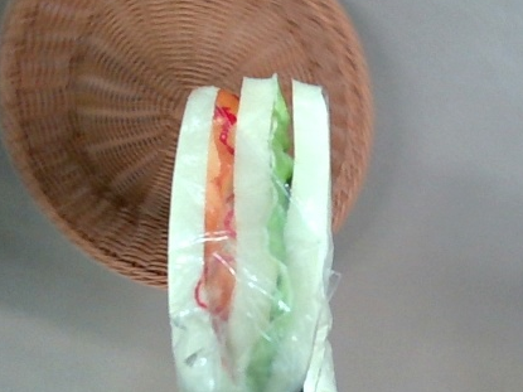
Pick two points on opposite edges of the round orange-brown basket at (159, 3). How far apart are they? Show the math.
True span ≈ 29.0 cm
Opposite edges: (5, 143), (352, 29)
Span in pixels = √((352 - 5)² + (143 - 29)²) = 365 px
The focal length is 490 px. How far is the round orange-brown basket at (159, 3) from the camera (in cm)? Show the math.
Distance from the camera = focal length · true span / span in pixels = 490 · 29.0 / 365 = 38.9 cm
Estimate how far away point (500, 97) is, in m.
0.409
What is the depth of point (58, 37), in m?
0.387
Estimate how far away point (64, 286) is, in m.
0.499
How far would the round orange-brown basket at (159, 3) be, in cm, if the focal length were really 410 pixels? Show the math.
Distance from the camera = focal length · true span / span in pixels = 410 · 29.0 / 365 = 32.6 cm
